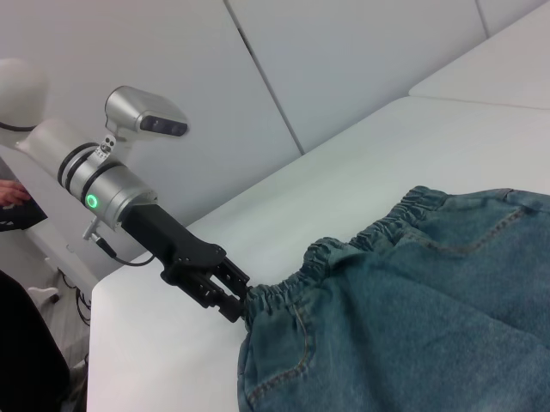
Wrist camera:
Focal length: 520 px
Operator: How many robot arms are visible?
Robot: One
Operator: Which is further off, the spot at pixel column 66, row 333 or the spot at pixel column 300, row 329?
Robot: The spot at pixel column 66, row 333
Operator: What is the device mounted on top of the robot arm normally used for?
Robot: It is a camera, used for capturing images of what is in front of it.
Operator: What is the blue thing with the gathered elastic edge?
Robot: A denim garment
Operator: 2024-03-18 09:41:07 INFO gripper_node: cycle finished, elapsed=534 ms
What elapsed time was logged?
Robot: 534 ms
